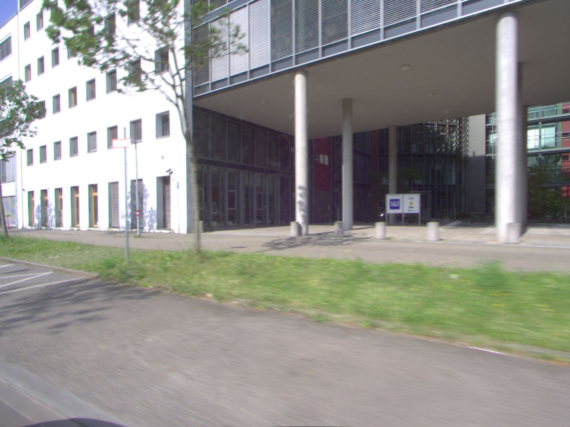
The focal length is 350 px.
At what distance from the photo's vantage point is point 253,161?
81.7ft

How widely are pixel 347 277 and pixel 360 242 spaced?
6.26 m

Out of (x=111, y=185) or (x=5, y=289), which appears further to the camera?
(x=111, y=185)

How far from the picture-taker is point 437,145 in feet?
130

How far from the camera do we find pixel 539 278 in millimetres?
5115

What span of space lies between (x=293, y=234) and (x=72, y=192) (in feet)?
67.1

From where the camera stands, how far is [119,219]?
77.9 ft

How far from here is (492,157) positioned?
39.8 metres

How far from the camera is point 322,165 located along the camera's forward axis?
3204 cm

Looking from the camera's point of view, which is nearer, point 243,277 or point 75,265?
point 243,277

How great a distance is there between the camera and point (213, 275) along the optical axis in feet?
23.4

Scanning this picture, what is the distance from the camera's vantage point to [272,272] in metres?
6.96

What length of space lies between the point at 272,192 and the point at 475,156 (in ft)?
89.8

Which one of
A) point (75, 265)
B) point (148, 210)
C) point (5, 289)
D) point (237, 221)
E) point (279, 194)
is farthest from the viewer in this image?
point (279, 194)

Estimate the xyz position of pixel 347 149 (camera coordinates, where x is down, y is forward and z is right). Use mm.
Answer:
(-3380, 19229, 3502)

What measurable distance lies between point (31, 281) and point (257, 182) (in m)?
17.5

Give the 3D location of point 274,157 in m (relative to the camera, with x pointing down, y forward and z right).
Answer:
(-4.17, 27.21, -0.74)

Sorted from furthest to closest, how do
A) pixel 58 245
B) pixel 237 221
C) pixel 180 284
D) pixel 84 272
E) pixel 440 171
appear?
pixel 440 171
pixel 237 221
pixel 58 245
pixel 84 272
pixel 180 284

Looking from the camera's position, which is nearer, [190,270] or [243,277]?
[243,277]

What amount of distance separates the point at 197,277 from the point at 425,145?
1642 inches

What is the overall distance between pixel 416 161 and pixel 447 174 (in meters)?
4.04

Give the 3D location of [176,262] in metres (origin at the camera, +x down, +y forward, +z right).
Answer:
(1.12, 8.52, -2.57)

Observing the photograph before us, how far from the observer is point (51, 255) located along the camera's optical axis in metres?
12.0
